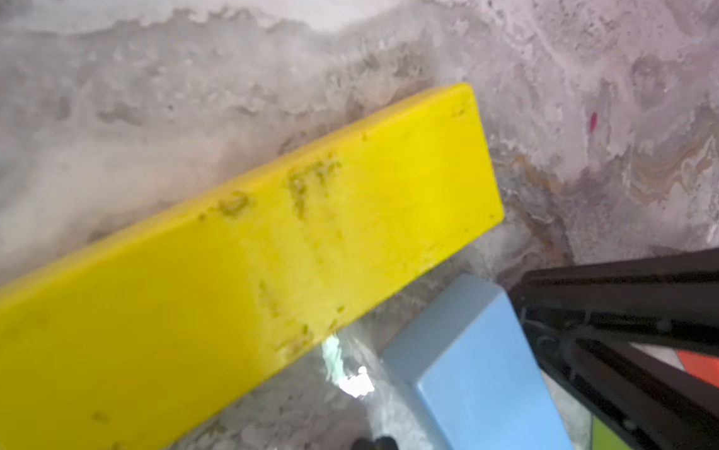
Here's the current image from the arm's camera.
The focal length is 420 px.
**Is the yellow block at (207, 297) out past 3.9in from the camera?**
no

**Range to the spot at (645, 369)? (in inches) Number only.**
4.0

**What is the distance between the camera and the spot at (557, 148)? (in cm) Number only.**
11.5

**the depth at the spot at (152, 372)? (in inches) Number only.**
2.5

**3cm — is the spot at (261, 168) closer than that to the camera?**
no

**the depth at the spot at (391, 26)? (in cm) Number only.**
8.8

